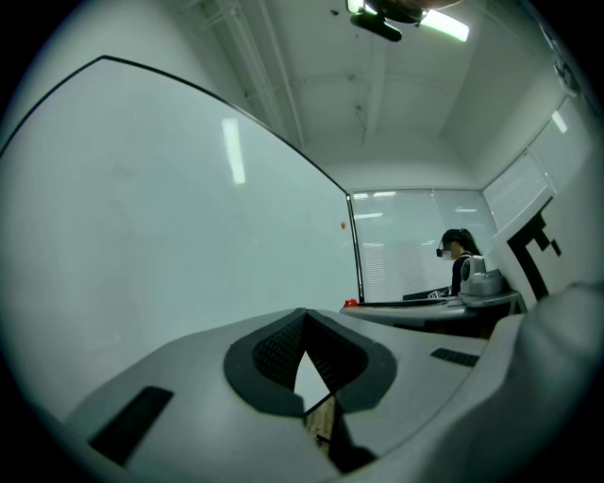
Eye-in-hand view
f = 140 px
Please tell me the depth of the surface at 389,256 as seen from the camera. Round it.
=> 161 centimetres.
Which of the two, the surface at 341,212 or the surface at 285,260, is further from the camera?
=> The surface at 341,212.
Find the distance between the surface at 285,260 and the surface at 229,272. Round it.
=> 14 centimetres.
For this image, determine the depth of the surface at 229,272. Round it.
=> 24 centimetres.
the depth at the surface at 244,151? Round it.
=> 32 centimetres.
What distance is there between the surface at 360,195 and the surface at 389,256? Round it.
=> 90 centimetres.
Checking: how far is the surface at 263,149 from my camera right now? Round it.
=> 37 centimetres.
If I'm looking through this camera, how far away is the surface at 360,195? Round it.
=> 185 centimetres.
